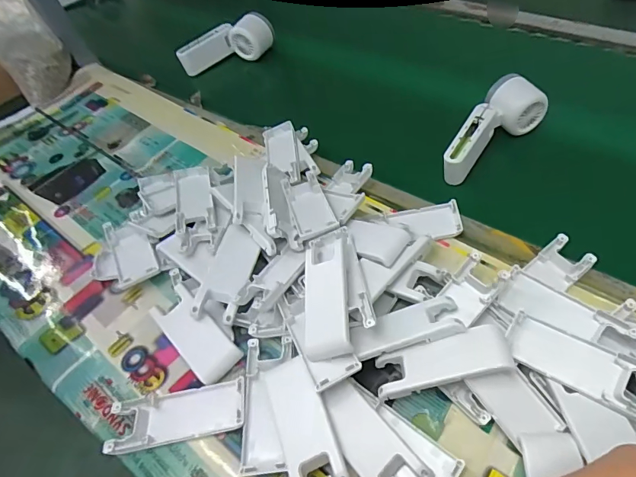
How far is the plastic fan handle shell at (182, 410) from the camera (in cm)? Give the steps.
Endpoints: (104, 442), (244, 412)
Actual span: about 11.5 cm
Apparent span = sqrt((244 - 104)^2 + (442 - 412)^2) = 143 px
Focal length: about 430 px
Distance from the camera = focal length * actual span / apparent span = 430 * 11.5 / 143 = 34.6 cm
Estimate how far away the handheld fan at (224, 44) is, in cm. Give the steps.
Endpoints: (182, 66), (273, 28)
Actual span: about 16.3 cm
Apparent span = sqrt((273 - 182)^2 + (66 - 28)^2) = 99 px
Distance from the camera = focal length * actual span / apparent span = 430 * 16.3 / 99 = 70.8 cm
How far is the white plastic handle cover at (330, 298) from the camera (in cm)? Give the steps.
Endpoints: (321, 240), (327, 359)
Actual span: about 9.9 cm
Apparent span = sqrt((327 - 321)^2 + (359 - 240)^2) = 119 px
Distance from the camera = focal length * actual span / apparent span = 430 * 9.9 / 119 = 35.8 cm
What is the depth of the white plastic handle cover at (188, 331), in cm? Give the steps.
Endpoints: (169, 272), (243, 356)
Actual span: about 10.2 cm
Apparent span = sqrt((243 - 169)^2 + (356 - 272)^2) = 112 px
Distance from the camera = focal length * actual span / apparent span = 430 * 10.2 / 112 = 39.2 cm
